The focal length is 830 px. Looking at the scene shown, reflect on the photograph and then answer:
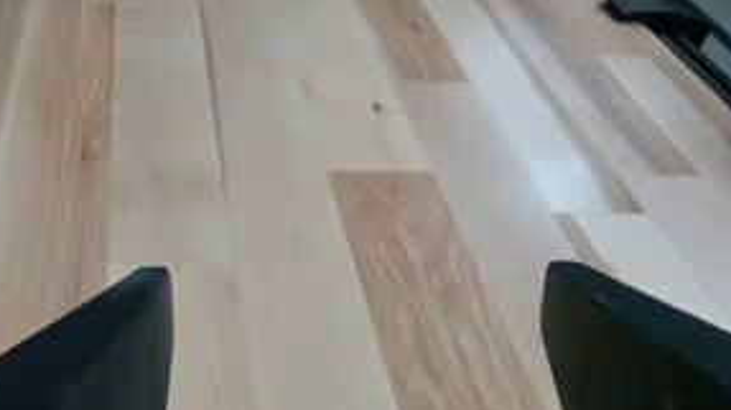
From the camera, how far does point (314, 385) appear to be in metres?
0.26

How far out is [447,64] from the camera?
0.45 meters

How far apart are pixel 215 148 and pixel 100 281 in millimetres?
90

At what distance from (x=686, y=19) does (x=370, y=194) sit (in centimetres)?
29.6

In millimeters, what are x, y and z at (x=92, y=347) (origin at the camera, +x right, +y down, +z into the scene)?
(-26, 14, 78)

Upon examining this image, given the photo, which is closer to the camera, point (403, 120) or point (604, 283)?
point (604, 283)

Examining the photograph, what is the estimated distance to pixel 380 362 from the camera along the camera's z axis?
0.28m

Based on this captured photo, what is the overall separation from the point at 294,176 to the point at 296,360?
0.317 feet

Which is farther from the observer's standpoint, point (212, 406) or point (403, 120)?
point (403, 120)

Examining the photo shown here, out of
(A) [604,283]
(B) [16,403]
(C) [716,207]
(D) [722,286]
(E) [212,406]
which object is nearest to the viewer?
(B) [16,403]

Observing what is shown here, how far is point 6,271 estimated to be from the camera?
27.0 cm

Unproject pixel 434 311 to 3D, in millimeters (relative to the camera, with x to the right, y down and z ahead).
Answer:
(23, 38, 298)

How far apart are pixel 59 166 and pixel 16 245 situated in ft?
0.15

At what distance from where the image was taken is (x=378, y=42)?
0.45 m

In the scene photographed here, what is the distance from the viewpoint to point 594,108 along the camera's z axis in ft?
1.44

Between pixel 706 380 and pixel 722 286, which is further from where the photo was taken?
pixel 722 286

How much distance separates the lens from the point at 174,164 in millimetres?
332

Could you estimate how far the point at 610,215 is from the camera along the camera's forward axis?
1.206ft

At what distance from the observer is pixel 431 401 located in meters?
0.27

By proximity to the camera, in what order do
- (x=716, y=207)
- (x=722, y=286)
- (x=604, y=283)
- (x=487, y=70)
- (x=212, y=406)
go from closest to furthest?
1. (x=604, y=283)
2. (x=212, y=406)
3. (x=722, y=286)
4. (x=716, y=207)
5. (x=487, y=70)

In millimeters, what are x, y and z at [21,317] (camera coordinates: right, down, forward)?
(-110, 36, 257)

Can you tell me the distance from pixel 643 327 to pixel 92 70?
0.34 meters

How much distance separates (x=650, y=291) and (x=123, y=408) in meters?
0.28
